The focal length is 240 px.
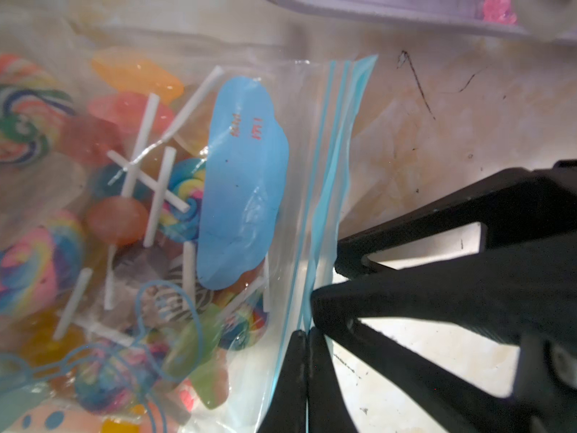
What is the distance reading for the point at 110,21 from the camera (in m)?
0.077

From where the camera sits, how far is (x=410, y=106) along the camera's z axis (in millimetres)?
112

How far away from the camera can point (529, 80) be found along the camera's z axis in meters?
0.129

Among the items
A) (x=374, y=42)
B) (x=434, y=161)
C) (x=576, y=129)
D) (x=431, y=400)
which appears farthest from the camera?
(x=576, y=129)

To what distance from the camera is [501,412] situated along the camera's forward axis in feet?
0.216

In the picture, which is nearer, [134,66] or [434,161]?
[134,66]

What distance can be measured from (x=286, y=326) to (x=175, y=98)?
0.323 ft

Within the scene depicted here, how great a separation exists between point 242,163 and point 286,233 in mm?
37

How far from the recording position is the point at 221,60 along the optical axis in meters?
0.087

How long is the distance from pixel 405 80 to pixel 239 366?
0.475ft

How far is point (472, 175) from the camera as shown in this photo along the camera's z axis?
13.1cm

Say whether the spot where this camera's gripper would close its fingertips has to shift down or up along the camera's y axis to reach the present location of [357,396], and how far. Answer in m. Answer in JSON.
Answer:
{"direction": "down", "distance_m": 0.049}

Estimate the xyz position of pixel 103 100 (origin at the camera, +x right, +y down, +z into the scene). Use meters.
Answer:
(-0.058, -0.034, 0.079)

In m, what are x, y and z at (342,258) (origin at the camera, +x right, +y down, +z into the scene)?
(0.026, 0.018, 0.112)

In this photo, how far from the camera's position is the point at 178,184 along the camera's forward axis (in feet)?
0.272

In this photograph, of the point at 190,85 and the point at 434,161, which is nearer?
the point at 190,85

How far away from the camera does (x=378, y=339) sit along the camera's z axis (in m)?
0.080

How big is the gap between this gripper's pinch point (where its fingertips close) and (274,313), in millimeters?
20

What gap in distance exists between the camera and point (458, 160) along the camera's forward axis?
126 mm

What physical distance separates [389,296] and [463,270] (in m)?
0.020

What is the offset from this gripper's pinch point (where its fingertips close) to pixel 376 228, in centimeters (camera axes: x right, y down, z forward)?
(3.2, -4.3, 0.7)

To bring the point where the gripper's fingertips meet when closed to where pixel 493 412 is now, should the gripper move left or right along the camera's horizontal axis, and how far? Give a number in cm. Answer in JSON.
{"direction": "right", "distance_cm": 5.2}

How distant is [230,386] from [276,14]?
14.6 cm

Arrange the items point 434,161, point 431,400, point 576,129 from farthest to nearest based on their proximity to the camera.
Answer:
point 576,129
point 434,161
point 431,400

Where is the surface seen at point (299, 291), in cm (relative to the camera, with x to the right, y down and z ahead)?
(0.6, 3.2, 11.3)

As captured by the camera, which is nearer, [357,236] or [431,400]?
[431,400]

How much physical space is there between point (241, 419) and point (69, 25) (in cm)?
15.6
